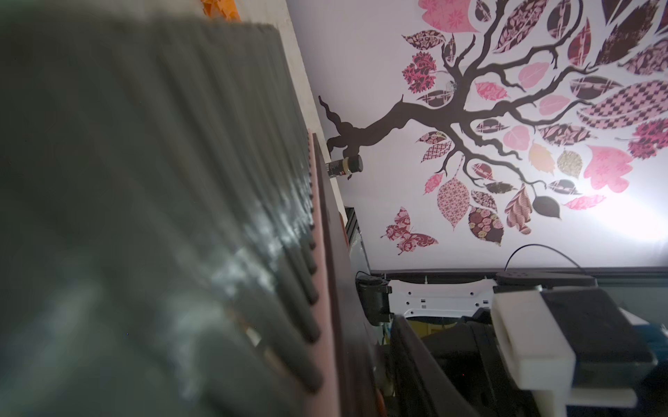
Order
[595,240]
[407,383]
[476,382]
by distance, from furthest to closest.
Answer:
[595,240] → [476,382] → [407,383]

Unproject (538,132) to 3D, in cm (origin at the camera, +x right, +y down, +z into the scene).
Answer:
(49.3, -15.7, 57.2)

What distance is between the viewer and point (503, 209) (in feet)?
2.209

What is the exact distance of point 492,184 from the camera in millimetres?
653

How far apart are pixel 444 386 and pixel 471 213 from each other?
2.448 ft

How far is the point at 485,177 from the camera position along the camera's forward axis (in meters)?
0.651

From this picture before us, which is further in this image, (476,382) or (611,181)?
(611,181)

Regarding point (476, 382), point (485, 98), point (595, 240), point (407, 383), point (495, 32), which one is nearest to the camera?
point (407, 383)

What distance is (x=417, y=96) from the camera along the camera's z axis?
609 millimetres

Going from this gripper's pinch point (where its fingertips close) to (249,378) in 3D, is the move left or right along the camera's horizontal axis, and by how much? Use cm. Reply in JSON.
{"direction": "left", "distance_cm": 2.3}

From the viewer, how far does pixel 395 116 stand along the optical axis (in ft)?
2.112

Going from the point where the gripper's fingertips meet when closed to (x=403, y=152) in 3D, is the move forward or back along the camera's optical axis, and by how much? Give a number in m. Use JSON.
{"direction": "forward", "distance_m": 0.587}

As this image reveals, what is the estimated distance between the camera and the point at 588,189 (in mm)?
595

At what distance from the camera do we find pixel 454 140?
2.072 ft

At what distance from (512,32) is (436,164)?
31.0 cm

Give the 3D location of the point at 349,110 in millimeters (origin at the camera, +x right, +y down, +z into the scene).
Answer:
(35, -243, 671)

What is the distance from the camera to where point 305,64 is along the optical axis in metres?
0.646

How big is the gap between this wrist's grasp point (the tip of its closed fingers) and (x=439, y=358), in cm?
12.4

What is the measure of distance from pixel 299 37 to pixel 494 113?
534 mm

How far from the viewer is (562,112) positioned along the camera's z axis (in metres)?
0.543

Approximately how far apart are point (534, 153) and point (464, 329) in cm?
60.8

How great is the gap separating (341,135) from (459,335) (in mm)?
603

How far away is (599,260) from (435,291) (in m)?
0.557

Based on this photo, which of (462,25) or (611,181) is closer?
(462,25)

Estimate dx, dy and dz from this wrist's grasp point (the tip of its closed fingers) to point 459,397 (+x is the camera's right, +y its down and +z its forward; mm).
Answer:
(31, -6, -37)

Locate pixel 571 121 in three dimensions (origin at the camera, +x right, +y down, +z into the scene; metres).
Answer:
(0.548, -0.174, 0.546)

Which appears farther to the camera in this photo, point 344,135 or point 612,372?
point 344,135
